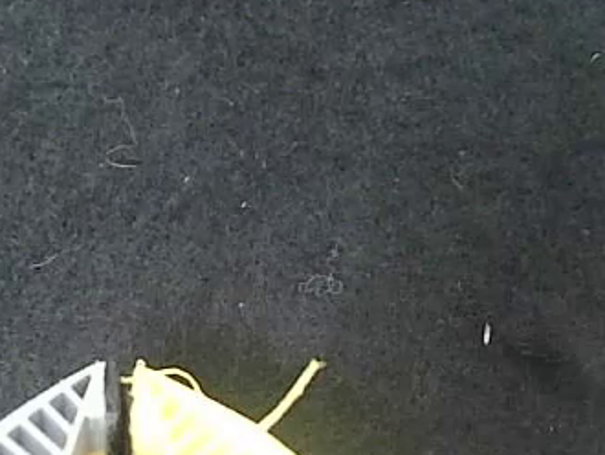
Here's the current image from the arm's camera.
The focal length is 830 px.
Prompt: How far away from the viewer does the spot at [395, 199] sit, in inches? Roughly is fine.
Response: Around 6 inches

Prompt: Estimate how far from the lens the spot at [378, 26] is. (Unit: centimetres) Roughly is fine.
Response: Around 16 centimetres

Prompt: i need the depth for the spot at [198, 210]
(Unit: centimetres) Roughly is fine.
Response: Around 15 centimetres

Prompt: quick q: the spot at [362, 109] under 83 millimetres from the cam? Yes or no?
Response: No

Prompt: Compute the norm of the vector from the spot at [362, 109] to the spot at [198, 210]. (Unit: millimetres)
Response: Around 37 millimetres

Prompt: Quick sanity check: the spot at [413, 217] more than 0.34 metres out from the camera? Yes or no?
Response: No

